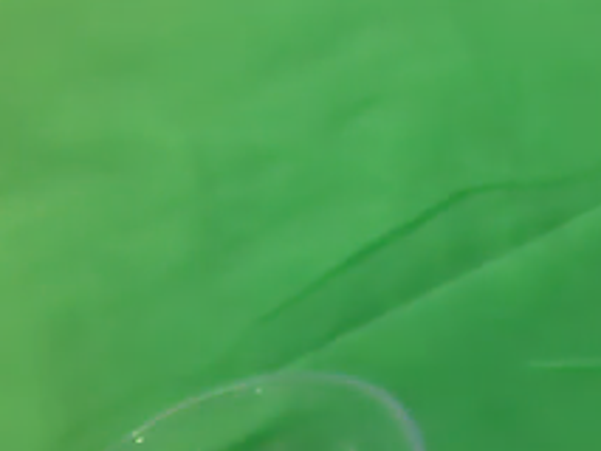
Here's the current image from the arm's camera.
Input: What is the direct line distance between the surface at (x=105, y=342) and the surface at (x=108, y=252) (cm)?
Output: 2.4
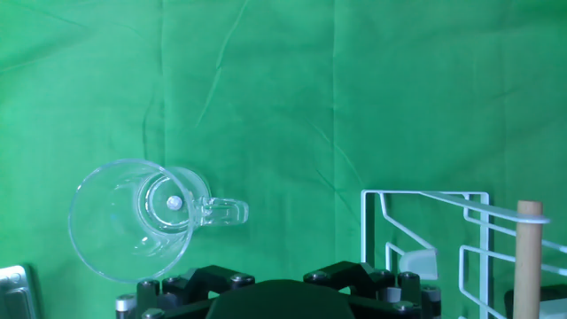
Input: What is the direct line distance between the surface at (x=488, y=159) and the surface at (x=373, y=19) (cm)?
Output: 18.9
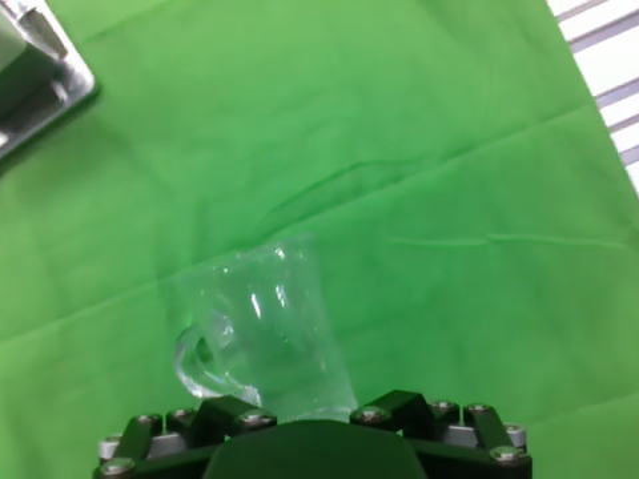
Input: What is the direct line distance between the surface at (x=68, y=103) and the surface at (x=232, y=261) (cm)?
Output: 15.8
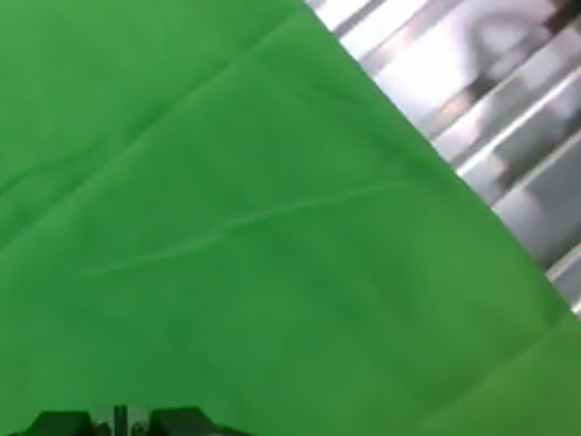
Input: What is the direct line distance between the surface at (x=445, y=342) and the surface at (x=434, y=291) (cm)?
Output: 2.3
